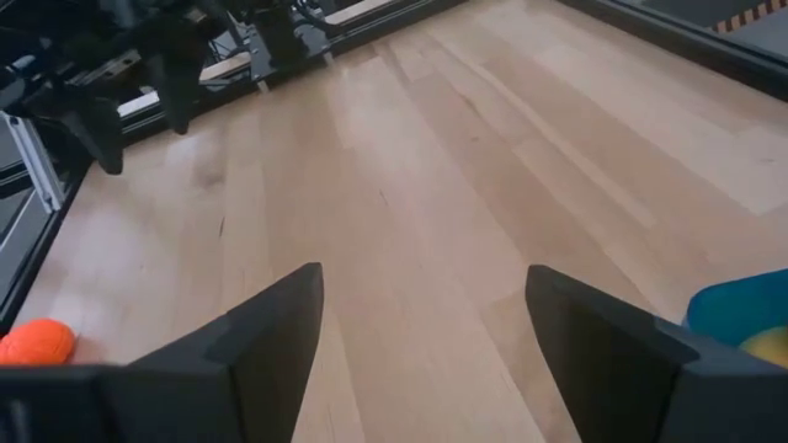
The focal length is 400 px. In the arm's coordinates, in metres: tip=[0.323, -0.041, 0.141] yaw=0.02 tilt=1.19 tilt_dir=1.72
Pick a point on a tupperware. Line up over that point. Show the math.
Tupperware: at (745, 313)
Where the gripper would land: below the picture
Error right in the picture ~ 0.122 m
Error up in the picture ~ 0.035 m
Picture right, in the arm's axes = (cos(yaw), sin(yaw)) = (cos(0.02), sin(0.02)) = (1.000, 0.020)
Picture up, in the arm's axes = (-sin(yaw), cos(yaw)) = (-0.020, 1.000)
Move = error right * picture right + error up * picture up = 0.122 * (1.000, 0.020) + 0.035 * (-0.020, 1.000) = (0.121, 0.037) m
New position = tip + move = (0.323, -0.041) + (0.121, 0.037) = (0.444, -0.004) m
Length of the move = sqrt(0.121**2 + 0.037**2) = 0.127 m
Lined up already (within 0.02 m)? 0.127 >= 0.02, so no
